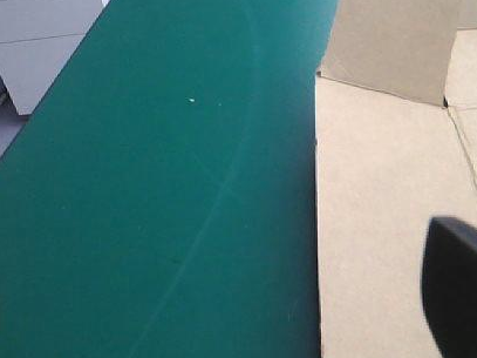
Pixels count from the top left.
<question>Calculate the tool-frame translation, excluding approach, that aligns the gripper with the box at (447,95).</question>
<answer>18.5 cm to the right; 6.8 cm down</answer>
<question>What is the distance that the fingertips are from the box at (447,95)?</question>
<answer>36.4 cm</answer>
